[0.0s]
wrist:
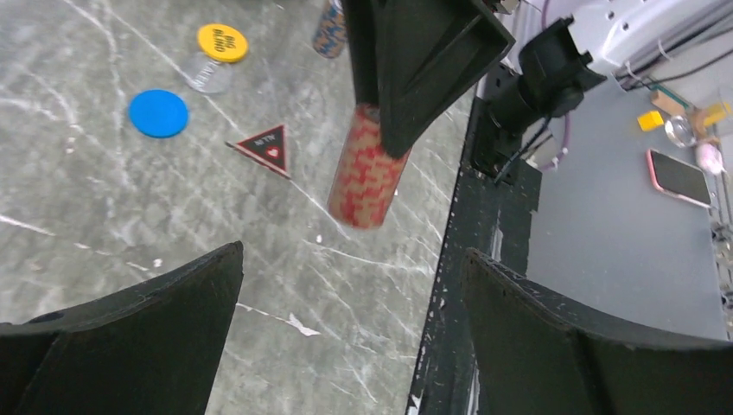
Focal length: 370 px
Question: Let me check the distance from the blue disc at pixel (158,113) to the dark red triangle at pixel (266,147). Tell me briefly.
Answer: I'd say 4.0 inches.

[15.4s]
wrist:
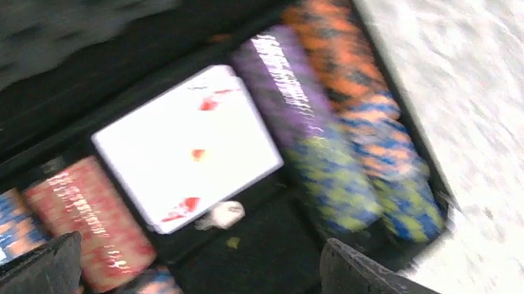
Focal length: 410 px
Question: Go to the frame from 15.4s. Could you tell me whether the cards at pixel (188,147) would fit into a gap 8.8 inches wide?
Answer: Yes

